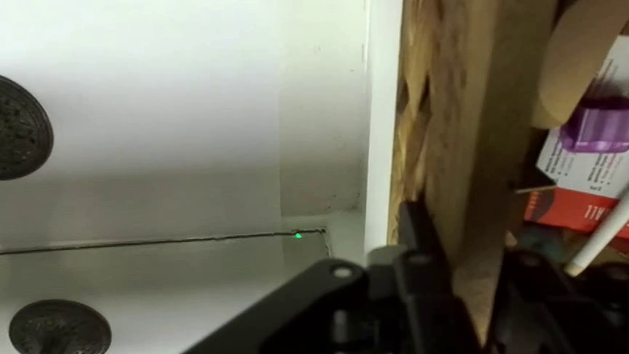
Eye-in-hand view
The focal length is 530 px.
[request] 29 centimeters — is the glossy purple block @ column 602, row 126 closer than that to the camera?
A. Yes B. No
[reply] A. Yes
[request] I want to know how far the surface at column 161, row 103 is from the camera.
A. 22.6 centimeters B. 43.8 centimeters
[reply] B. 43.8 centimeters
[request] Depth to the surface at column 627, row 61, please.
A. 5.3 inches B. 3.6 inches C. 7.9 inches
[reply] C. 7.9 inches
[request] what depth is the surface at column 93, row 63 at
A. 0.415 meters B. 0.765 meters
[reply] A. 0.415 meters
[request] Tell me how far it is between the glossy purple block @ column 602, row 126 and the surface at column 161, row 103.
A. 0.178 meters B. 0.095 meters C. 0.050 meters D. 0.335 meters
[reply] D. 0.335 meters
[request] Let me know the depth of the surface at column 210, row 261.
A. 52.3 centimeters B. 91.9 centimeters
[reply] A. 52.3 centimeters
